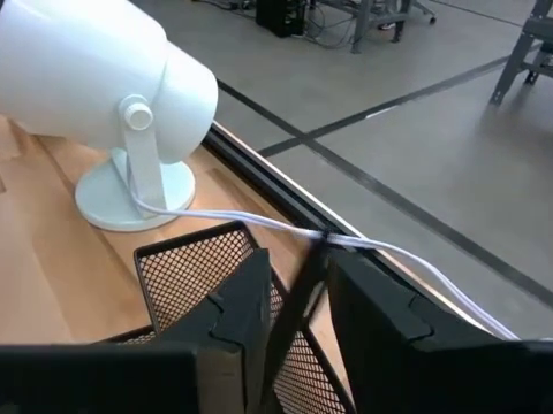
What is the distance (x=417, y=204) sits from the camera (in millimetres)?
1691

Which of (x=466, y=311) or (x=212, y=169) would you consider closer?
(x=466, y=311)

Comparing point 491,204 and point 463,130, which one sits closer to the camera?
point 491,204

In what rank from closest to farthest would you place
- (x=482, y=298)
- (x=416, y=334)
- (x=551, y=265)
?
1. (x=416, y=334)
2. (x=482, y=298)
3. (x=551, y=265)

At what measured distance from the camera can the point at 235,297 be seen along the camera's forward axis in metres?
0.075

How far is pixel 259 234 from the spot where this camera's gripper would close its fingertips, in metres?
0.209

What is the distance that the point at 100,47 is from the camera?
212mm

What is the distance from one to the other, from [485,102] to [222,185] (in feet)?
8.827

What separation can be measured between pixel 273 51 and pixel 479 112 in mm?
1598

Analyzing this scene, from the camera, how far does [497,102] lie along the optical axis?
2.529 m

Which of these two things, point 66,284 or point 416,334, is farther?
point 66,284

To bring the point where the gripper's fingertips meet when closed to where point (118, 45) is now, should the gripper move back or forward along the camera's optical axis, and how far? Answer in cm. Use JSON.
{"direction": "forward", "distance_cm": 11.1}

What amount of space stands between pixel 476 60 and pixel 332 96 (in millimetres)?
1546

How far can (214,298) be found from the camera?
0.074 metres

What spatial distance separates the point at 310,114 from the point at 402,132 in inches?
21.40

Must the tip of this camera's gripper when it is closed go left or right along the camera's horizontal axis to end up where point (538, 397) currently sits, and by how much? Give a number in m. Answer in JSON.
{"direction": "right", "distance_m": 0.017}

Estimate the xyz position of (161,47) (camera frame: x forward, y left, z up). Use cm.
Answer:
(25.4, 7.9, 10.9)

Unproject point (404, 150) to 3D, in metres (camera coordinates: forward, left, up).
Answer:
(2.018, -0.688, 0.306)

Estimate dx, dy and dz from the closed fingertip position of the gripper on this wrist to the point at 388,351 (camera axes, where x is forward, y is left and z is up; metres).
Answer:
(-0.040, -0.012, -0.009)

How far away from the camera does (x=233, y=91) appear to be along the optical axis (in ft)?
7.859

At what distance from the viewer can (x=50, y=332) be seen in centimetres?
23.7

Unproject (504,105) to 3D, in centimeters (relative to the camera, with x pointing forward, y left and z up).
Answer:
(251.9, -153.0, 68.6)

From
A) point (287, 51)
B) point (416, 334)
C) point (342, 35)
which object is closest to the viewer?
point (416, 334)

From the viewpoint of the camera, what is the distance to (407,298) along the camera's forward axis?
0.249 ft

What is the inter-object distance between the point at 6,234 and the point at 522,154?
2385 mm

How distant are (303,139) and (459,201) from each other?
2.708 ft

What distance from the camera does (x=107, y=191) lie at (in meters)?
0.324
